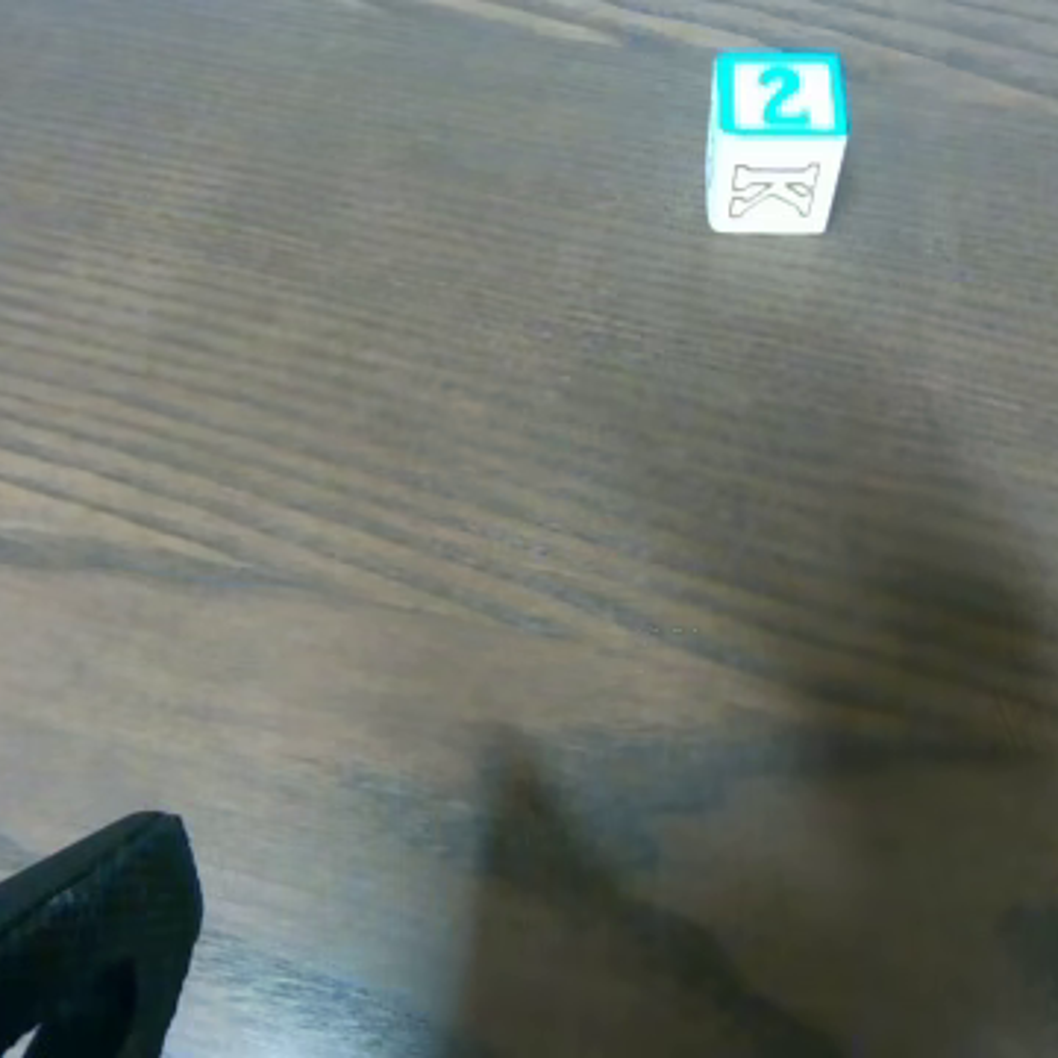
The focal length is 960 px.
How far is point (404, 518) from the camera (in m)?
0.20
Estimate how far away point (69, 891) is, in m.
0.08
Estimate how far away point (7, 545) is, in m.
0.20
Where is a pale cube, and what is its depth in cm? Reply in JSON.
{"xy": [777, 92], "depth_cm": 21.8}
